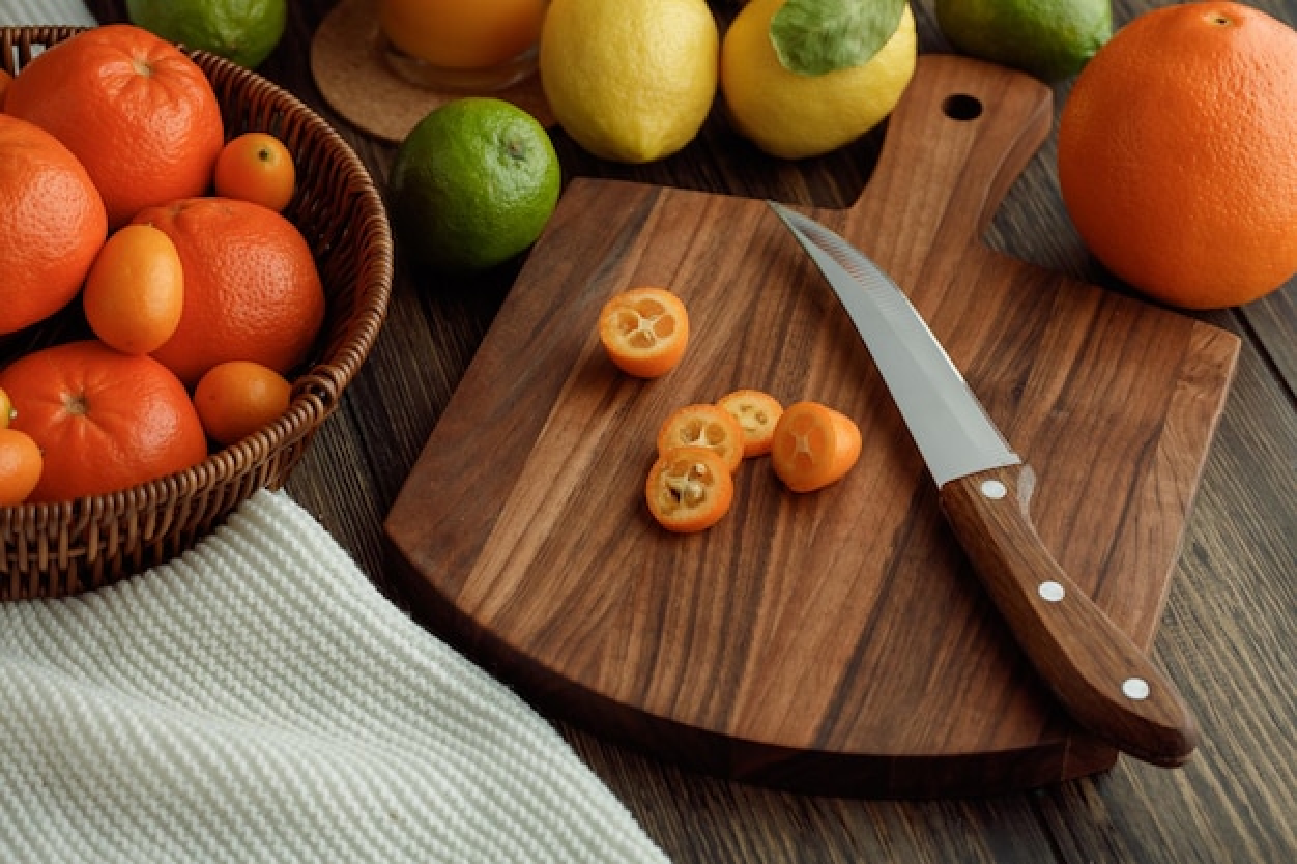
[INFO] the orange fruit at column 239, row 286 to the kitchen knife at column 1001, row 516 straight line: 9.5 inches
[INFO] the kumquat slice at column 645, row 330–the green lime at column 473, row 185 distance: 3.0 inches
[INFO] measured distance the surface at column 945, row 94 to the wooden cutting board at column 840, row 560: 9.0 inches
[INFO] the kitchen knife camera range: 31.4 inches
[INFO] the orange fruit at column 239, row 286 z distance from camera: 31.9 inches
